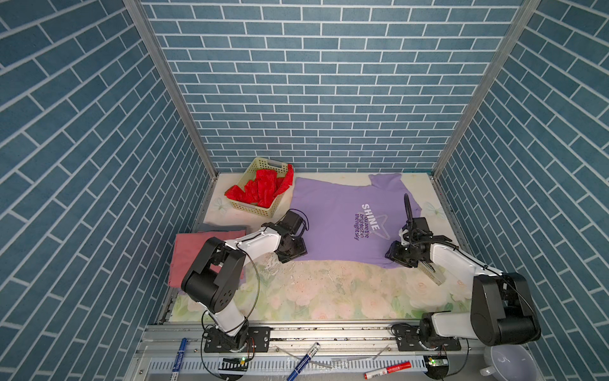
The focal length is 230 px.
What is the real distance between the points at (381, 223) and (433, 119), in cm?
51.7
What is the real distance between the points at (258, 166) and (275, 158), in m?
0.105
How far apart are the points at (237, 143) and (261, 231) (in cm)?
64.9
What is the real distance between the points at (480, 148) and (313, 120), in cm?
69.5
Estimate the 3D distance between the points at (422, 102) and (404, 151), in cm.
26.3
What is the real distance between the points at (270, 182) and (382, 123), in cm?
58.0
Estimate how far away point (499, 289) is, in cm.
47.8
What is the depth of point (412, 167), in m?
1.266
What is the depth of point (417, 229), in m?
0.736
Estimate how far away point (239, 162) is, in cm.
123.7
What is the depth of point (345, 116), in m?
1.024
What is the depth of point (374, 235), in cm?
101.1
